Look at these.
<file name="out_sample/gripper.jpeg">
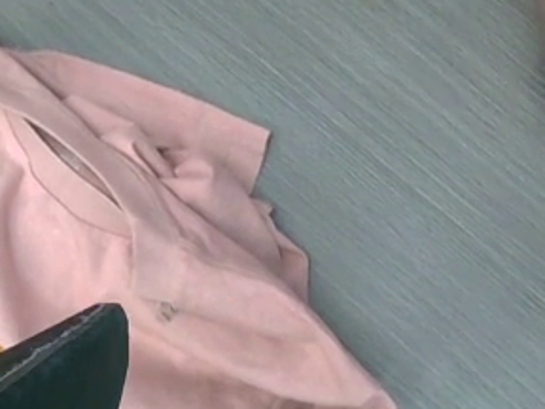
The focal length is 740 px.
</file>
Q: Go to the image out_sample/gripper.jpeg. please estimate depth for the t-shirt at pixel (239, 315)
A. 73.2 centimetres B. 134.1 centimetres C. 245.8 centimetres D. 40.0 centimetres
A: D.
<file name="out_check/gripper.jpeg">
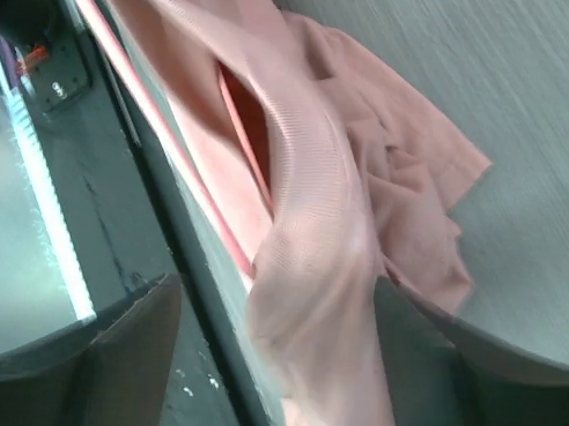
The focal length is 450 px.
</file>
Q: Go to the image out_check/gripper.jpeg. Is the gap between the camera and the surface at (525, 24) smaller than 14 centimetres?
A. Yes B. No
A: B.
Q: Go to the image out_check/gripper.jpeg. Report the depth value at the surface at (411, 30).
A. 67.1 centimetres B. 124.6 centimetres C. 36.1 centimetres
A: C.
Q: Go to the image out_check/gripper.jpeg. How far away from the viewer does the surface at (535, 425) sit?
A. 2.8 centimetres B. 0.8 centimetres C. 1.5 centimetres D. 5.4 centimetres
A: D.
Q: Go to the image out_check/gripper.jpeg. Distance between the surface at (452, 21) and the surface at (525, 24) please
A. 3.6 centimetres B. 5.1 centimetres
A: B.
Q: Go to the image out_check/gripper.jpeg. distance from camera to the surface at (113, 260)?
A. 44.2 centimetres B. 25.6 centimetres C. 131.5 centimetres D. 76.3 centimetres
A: A.
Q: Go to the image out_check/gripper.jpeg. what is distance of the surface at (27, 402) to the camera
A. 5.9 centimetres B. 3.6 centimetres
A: A.
